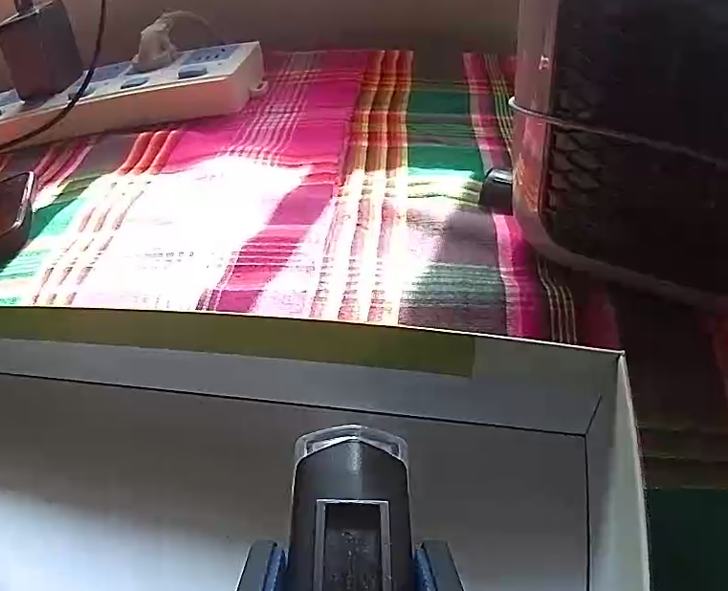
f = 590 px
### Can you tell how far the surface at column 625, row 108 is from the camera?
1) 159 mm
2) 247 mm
1

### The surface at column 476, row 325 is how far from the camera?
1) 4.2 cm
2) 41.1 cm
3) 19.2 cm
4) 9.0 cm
3

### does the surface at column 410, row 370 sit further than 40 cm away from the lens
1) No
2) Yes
1

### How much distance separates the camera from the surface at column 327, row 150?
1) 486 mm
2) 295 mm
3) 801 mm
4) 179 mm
2

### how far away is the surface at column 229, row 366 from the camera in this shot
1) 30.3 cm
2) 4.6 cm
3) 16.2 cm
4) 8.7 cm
3

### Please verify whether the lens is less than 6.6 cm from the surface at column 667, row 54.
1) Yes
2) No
2

